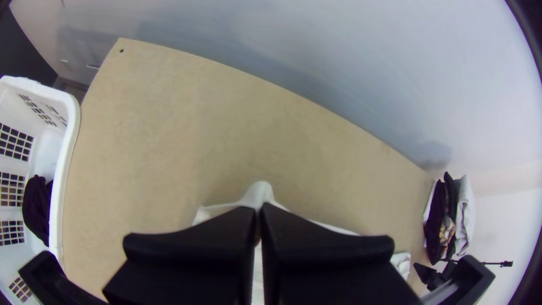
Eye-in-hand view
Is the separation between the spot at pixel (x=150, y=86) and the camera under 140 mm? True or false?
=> False.
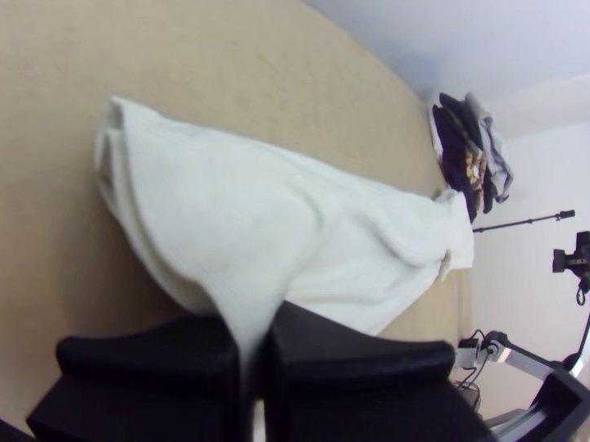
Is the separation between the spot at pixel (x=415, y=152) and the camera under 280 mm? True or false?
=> False.
